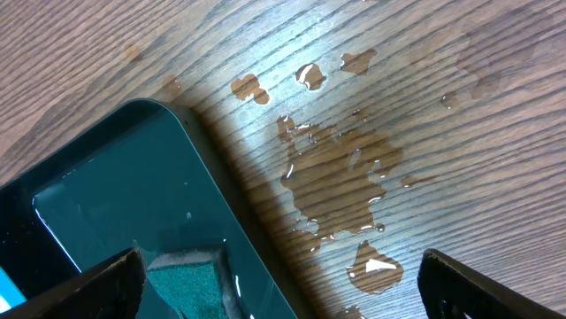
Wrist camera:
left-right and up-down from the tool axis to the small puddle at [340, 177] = right by 4.1 cm, down by 2.3 cm
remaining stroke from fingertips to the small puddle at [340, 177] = 10.2 cm
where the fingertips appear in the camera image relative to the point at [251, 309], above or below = above
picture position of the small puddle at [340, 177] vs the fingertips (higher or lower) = higher
